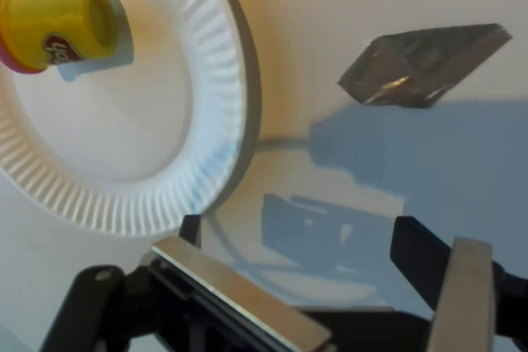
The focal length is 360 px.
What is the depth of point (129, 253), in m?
0.311
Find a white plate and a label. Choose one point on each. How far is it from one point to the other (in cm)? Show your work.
White plate: at (112, 140), depth: about 25.9 cm
Label: at (62, 54), depth: about 19.9 cm
Difference in the image plane: about 4.2 cm
Depth difference = 25.9 - 19.9 = 6.0 cm
Total distance = sqrt(difference in the image plane^2 + depth difference^2) = sqrt(4.2^2 + 6.0^2) = 7.3 cm
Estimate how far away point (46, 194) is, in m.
0.283
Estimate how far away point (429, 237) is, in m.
0.137
